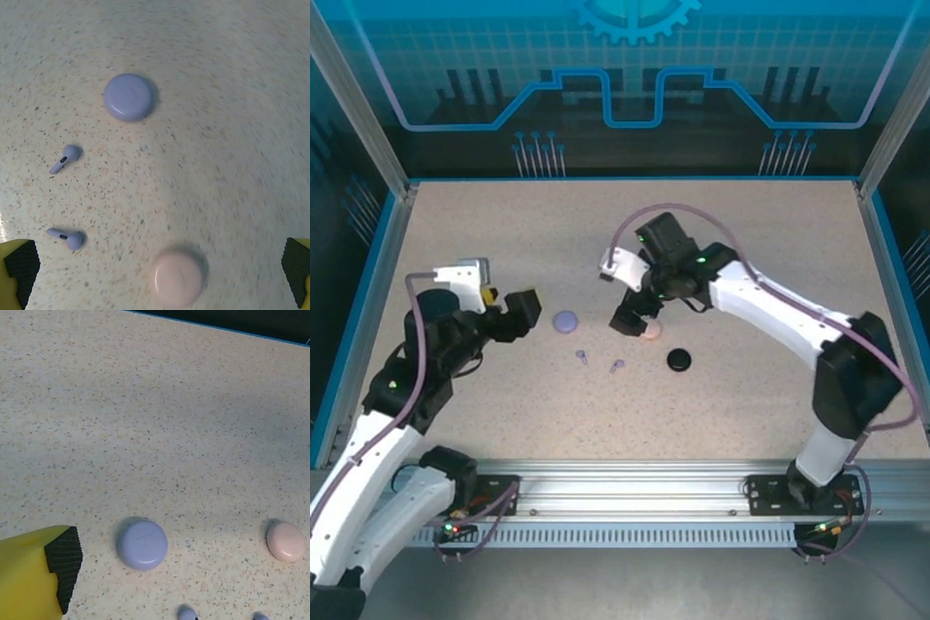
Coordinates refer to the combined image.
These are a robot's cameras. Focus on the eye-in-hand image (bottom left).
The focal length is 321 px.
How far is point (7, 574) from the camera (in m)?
0.063
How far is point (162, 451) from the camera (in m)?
0.419
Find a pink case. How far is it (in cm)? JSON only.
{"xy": [285, 541], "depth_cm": 38.2}
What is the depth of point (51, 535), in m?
0.080
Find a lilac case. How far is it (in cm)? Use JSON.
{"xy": [140, 543], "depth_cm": 31.8}
